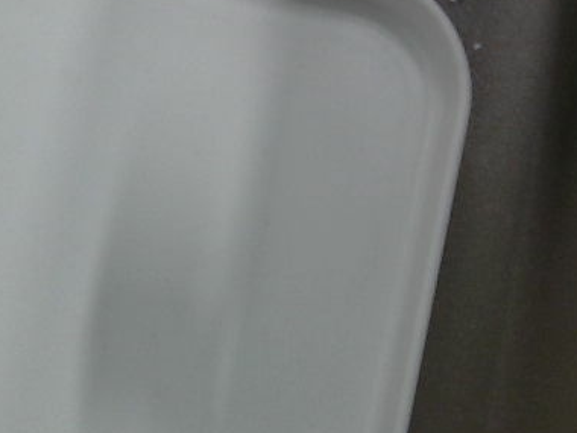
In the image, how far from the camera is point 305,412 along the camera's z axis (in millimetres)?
180

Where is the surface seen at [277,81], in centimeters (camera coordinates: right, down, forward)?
(-0.3, -3.7, 18.9)

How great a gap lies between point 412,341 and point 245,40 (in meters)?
0.092

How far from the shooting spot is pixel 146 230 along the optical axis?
187 millimetres

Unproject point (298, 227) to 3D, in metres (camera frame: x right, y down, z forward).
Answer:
(0.003, 0.003, 0.185)

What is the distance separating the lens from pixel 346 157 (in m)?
0.186

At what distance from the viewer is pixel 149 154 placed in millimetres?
189

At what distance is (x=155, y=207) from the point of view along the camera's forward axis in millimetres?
187

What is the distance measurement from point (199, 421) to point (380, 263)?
6.0cm

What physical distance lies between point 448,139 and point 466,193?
0.050 feet

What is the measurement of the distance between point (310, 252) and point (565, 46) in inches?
3.51

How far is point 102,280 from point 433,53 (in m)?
0.106

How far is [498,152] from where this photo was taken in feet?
0.601

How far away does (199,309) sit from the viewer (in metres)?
0.184

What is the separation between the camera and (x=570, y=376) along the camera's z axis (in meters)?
0.177

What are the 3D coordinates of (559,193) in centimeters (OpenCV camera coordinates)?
(7.2, -0.6, 18.1)

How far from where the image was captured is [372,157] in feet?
0.607

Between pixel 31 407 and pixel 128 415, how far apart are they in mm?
25
